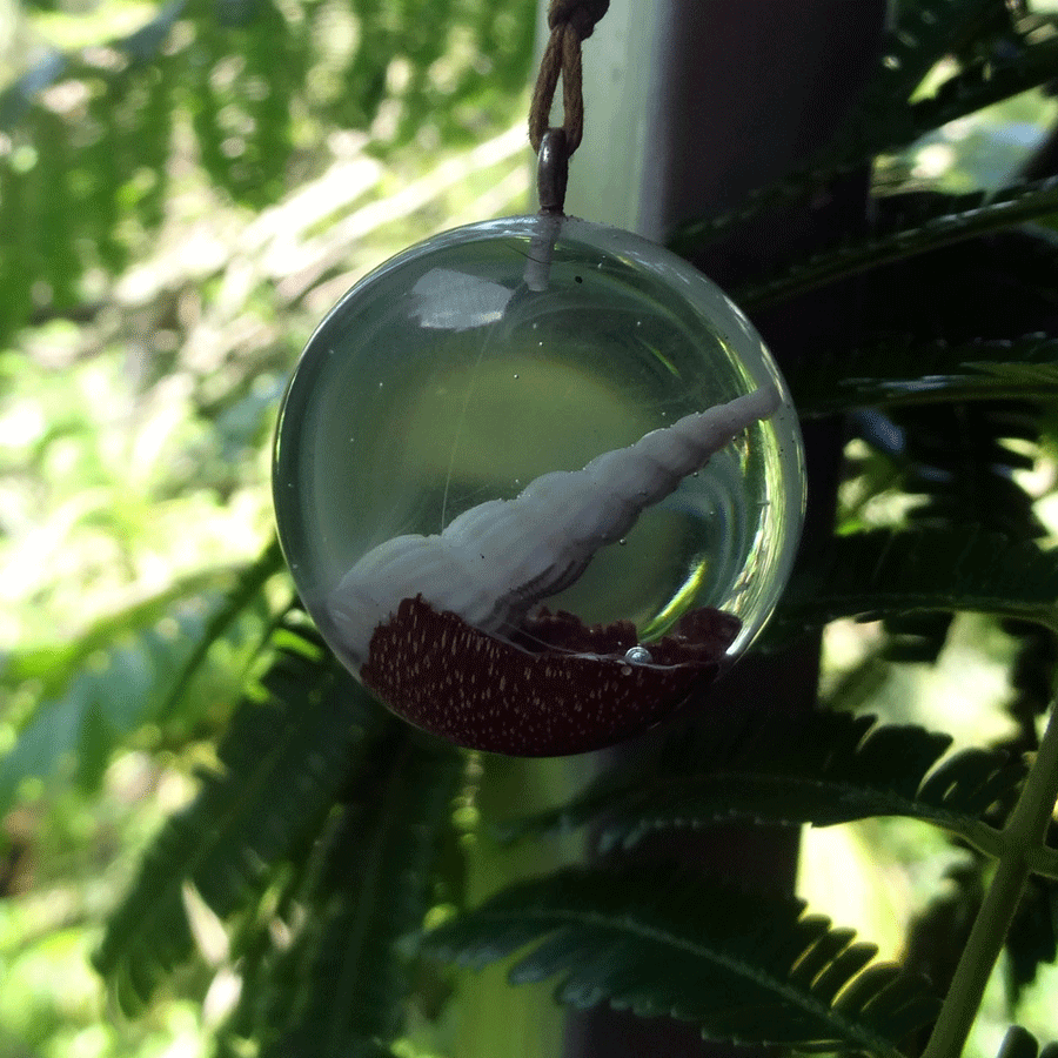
In the real world, how wide is the white spiral shell at (x=534, y=530) (inches)? Format: JSON
Answer: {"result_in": 0.2}
How much jaw opening does the fern leaflet at (x=692, y=959) require (inches)? Format: JSON
Answer: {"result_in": 0.4}
How long would a straight line from the hanging pendant at (x=537, y=481) to the metal bail loop at (x=553, y=172) be (inches)? Format: JSON
Answer: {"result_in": 0.8}
How wide is the hanging pendant at (x=537, y=481) where the fingers would close on it (inches)? Format: JSON
Answer: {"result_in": 1.2}
Distance, the white spiral shell at (x=534, y=530) to the fern leaflet at (x=692, y=959) (inches)? Format: JSON
Answer: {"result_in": 1.6}
What is the depth value of the fern leaflet at (x=692, y=959) (inches)? Format: JSON
Answer: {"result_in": 4.6}
